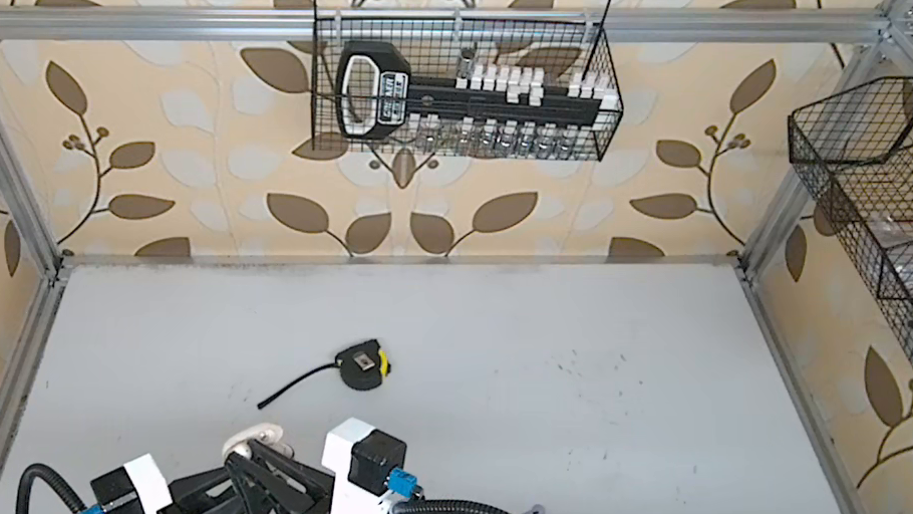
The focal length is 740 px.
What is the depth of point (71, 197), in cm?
116.6
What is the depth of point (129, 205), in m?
1.188
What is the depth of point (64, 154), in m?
1.107
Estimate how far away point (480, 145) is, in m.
0.895
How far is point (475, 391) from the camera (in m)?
1.065
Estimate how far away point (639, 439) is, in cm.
102.4
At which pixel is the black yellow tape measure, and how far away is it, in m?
(364, 364), 1.051 m
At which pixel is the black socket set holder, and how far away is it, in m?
(493, 109), 0.844 m
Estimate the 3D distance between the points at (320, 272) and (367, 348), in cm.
20.5
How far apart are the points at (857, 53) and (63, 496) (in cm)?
108.1
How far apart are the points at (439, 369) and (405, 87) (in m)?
0.419
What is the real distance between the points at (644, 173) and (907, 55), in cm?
33.6
